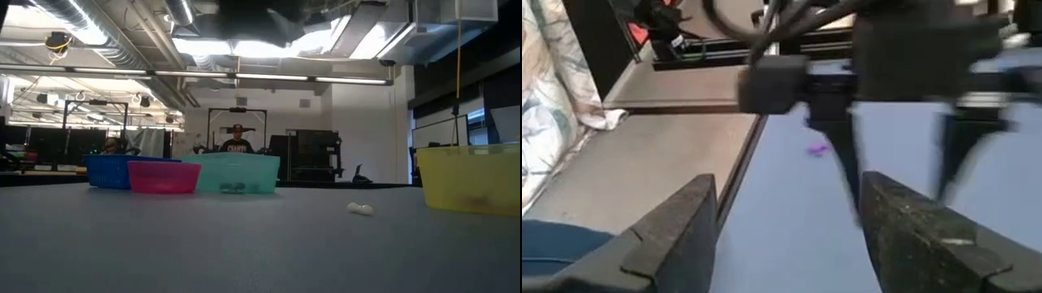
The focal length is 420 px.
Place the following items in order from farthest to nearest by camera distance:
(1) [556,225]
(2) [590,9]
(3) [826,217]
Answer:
(2) [590,9] → (1) [556,225] → (3) [826,217]

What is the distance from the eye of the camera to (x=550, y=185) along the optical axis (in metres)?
1.93

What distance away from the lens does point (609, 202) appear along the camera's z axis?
1.77m

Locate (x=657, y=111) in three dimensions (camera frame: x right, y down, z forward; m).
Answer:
(-0.686, -0.193, 2.280)

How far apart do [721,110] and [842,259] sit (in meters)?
1.79

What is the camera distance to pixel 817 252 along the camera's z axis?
442mm

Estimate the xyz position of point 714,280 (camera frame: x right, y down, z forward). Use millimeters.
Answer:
(-71, 139, 443)

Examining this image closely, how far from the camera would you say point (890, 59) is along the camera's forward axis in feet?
0.72

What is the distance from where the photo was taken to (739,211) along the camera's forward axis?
0.51m

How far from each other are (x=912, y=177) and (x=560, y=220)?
1.69 m

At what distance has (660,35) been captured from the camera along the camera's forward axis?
0.79 m

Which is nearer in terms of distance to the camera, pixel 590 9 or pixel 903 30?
pixel 903 30

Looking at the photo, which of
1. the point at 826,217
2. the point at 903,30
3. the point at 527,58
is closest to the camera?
the point at 903,30

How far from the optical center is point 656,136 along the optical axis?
2.08 metres

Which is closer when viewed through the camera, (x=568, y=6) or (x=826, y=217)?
(x=826, y=217)

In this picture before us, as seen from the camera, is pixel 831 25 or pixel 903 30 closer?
pixel 903 30

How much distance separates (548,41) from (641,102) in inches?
25.44

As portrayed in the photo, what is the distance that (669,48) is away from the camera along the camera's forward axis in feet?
2.63

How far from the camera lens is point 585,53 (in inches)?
87.32

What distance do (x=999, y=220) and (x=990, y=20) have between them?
294 millimetres

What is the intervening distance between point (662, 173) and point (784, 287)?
1.52 m

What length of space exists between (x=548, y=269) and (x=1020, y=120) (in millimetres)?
684

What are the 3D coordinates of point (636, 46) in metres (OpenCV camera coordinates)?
(-1.009, -0.689, 2.817)
